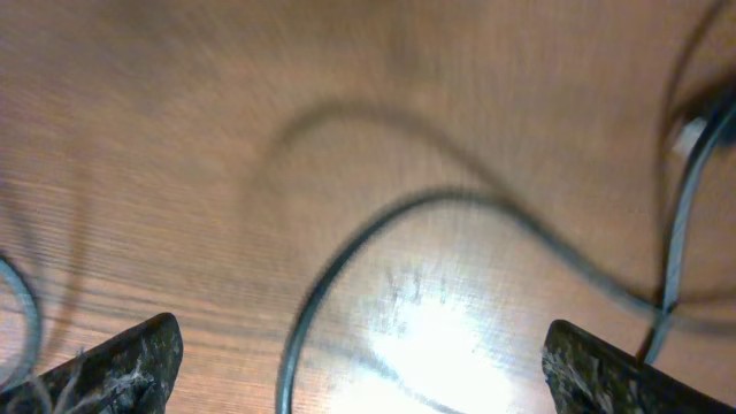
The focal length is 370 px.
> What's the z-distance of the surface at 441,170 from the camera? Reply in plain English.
Approximately 17.6 centimetres.
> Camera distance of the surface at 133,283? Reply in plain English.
It's 18.4 centimetres away.
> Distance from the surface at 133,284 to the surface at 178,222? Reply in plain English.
My estimate is 4.1 centimetres.
